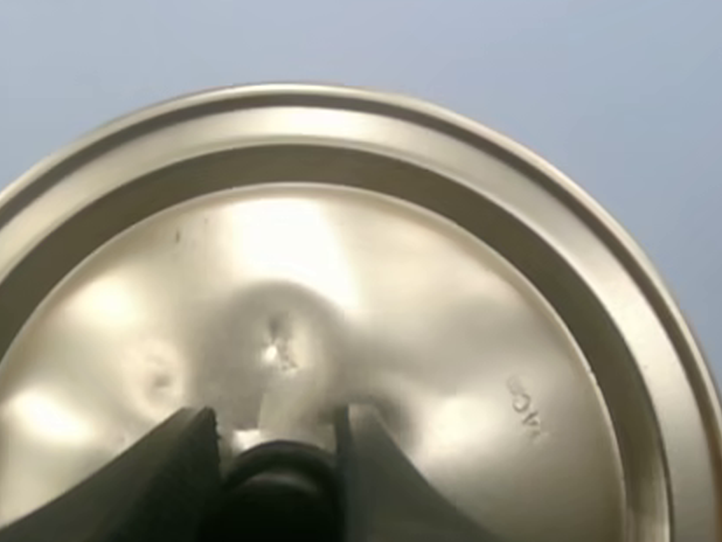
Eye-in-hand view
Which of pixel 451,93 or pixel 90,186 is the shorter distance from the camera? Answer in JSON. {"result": "pixel 90,186"}
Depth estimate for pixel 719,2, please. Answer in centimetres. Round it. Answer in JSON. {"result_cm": 35}
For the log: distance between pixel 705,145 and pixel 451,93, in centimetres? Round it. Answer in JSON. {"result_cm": 13}
